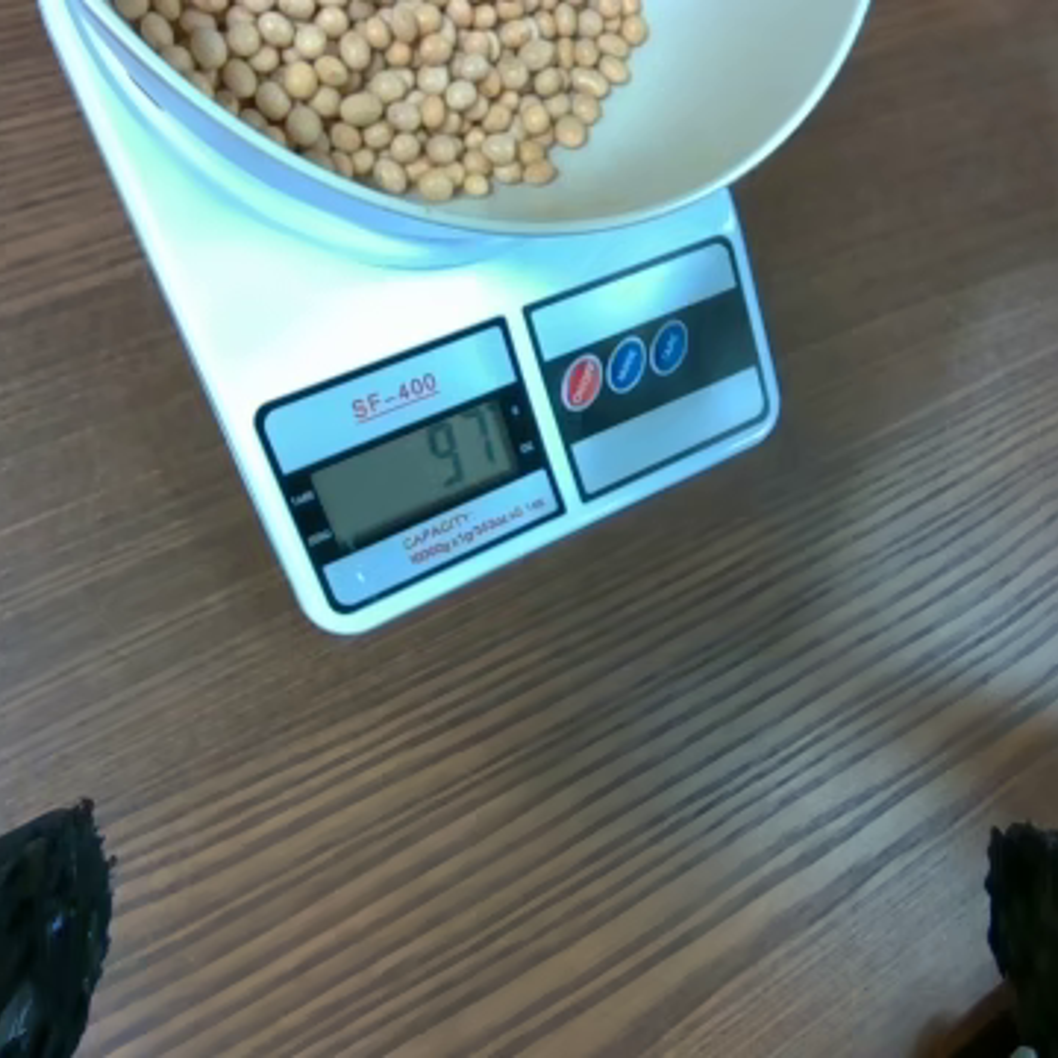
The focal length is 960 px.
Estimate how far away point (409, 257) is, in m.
0.225
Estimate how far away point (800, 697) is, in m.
0.318
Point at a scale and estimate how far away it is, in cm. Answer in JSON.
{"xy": [474, 386], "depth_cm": 24.4}
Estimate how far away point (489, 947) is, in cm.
27.8
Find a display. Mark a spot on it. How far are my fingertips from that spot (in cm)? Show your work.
Where the fingertips would meet: pixel (564, 868), depth ≈ 9.5 cm
Display: pixel (398, 483), depth ≈ 24.0 cm
Ahead = object depth - fingertip depth = 24.0 - 9.5 = 14.5 cm
Right of the fingertips ≈ -4.3 cm
Down from the fingertips ≈ -4.6 cm
Distance = sqrt(ahead^2 + right^2 + down^2) = sqrt(14.5^2 + (-4.3)^2 + (-4.6)^2) = 15.8 cm
